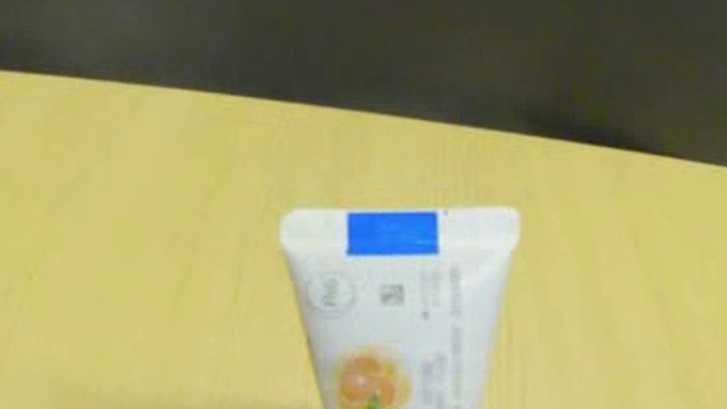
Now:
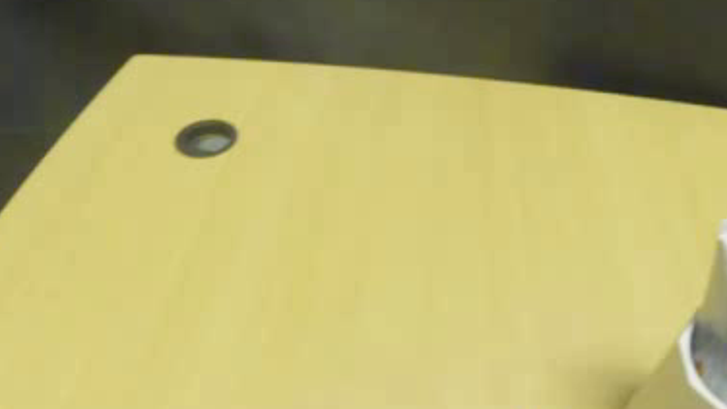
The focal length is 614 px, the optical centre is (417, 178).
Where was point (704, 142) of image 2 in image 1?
[524, 195]
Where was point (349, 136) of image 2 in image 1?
[41, 182]
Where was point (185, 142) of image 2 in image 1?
out of view
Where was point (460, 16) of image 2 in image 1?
[223, 15]
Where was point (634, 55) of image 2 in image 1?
[449, 68]
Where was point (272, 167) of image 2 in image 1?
out of view
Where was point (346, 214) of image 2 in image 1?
out of view
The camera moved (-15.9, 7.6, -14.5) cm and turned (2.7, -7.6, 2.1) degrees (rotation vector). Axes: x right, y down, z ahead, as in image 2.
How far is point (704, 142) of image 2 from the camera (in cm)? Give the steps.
Match in image 1: (524, 195)
Lens distortion: too large to triangulate
Depth: about 60.5 cm
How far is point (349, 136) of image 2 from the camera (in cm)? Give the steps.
Match in image 1: (41, 182)
Lens distortion: too large to triangulate
Depth: about 57.3 cm
